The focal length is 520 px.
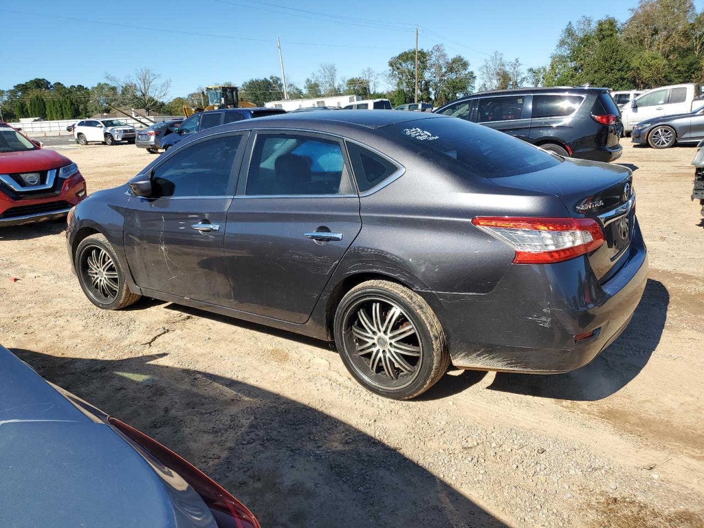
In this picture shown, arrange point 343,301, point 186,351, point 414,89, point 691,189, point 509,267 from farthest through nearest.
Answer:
point 414,89
point 691,189
point 186,351
point 343,301
point 509,267

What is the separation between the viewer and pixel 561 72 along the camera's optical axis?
50.4 metres

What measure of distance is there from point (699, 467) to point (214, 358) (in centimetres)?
308

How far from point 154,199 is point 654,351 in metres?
3.97

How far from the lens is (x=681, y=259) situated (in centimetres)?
558

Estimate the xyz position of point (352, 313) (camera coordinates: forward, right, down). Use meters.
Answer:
(3.28, 0.00, 0.31)

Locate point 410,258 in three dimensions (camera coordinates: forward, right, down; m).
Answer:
(2.93, 0.33, -0.03)

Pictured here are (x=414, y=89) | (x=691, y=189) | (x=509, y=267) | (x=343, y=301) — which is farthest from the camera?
(x=414, y=89)

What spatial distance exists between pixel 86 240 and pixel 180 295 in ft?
4.36

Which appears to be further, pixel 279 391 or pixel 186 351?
pixel 186 351

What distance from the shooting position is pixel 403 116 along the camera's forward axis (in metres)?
3.70

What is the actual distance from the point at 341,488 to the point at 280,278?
57.3 inches

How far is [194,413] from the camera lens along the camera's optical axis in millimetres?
3211

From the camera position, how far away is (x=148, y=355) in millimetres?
4031

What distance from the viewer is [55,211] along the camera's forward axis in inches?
323

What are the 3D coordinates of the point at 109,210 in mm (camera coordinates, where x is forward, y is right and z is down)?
(4566, -2119, -469)

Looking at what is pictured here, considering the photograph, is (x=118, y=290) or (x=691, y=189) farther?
(x=691, y=189)

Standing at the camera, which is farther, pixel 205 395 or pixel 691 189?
pixel 691 189

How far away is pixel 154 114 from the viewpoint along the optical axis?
2872 inches

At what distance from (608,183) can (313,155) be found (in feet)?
6.02

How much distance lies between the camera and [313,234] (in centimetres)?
330

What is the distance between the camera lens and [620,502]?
239 centimetres

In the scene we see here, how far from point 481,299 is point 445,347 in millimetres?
388
